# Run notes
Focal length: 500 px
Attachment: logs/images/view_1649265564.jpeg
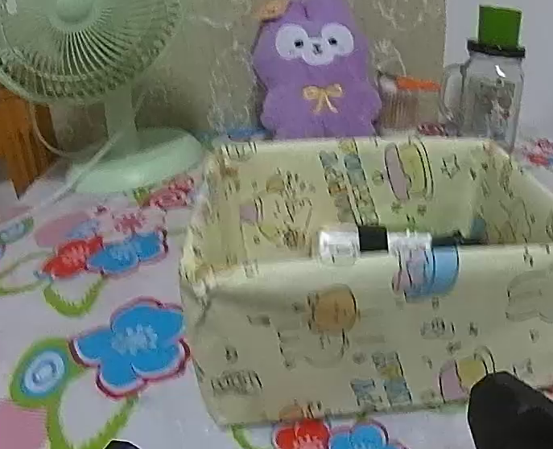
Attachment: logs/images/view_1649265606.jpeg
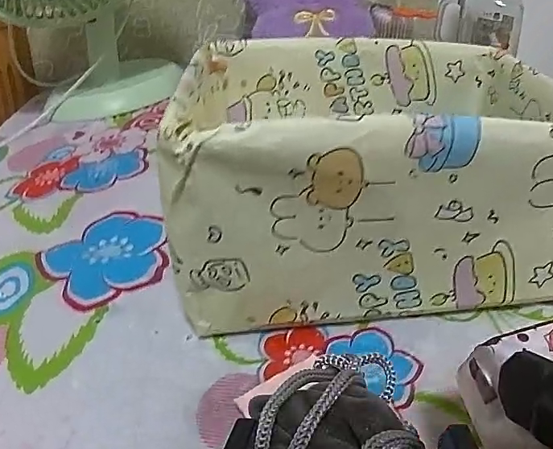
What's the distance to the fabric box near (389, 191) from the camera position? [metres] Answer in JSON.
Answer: {"value_m": 0.174}
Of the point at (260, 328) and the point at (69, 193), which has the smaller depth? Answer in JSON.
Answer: {"value": "point at (260, 328)"}
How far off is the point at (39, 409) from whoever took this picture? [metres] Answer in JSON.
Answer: {"value_m": 0.188}
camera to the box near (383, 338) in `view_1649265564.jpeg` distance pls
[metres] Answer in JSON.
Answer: {"value_m": 0.206}
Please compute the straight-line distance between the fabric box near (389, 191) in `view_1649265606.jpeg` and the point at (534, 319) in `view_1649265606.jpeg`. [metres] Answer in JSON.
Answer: {"value_m": 0.111}
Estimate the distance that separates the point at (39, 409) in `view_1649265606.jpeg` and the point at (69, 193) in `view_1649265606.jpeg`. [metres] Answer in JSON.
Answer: {"value_m": 0.196}
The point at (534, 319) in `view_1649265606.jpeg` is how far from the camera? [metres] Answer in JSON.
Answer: {"value_m": 0.216}
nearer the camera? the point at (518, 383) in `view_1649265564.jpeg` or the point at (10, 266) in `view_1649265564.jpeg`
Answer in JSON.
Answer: {"value": "point at (518, 383) in `view_1649265564.jpeg`"}
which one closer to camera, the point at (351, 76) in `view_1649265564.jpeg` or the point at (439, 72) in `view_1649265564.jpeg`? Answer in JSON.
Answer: {"value": "point at (351, 76) in `view_1649265564.jpeg`"}
